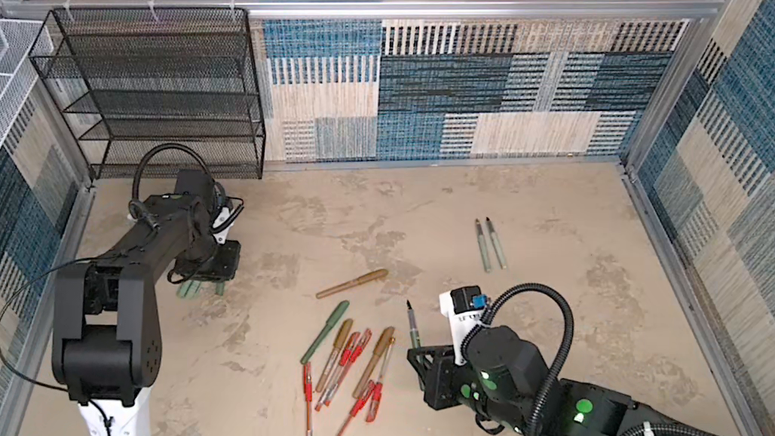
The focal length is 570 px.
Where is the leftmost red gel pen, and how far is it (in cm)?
(307, 378), 92.1 cm
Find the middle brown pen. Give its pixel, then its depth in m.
(344, 329), 0.974 m
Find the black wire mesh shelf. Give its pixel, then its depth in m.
(194, 78), 1.102 m
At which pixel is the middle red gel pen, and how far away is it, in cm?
(364, 339), 96.2 cm
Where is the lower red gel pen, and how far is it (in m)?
(360, 403), 0.894 m
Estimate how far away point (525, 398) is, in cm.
58.9
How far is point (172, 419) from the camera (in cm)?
88.9
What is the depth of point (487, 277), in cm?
105.1
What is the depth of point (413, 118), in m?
1.182
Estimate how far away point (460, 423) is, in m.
0.877
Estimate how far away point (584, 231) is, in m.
1.111
